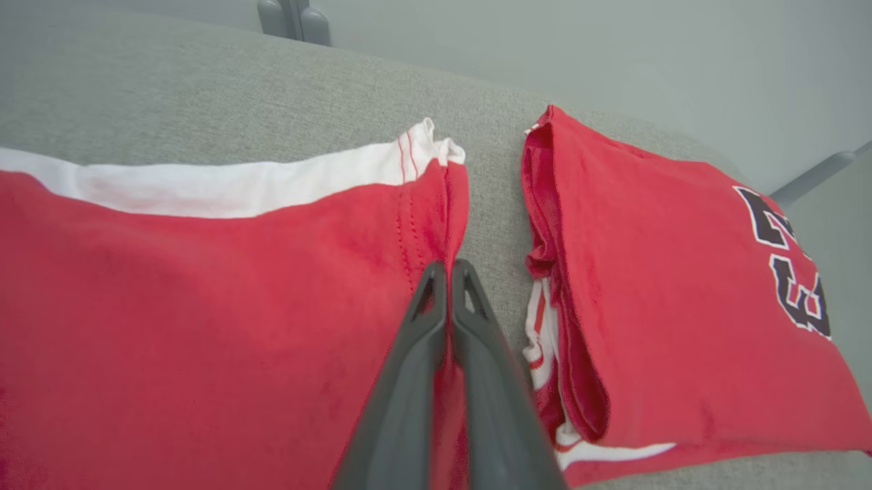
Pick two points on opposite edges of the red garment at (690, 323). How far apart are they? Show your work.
Real size ≈ 16.5 cm
Edge pixels: (671, 160), (707, 461)
Apparent size = √((707 − 671)² + (461 − 160)²) = 303 px
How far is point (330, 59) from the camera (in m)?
0.252
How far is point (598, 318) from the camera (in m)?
0.132
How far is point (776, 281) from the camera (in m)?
0.184
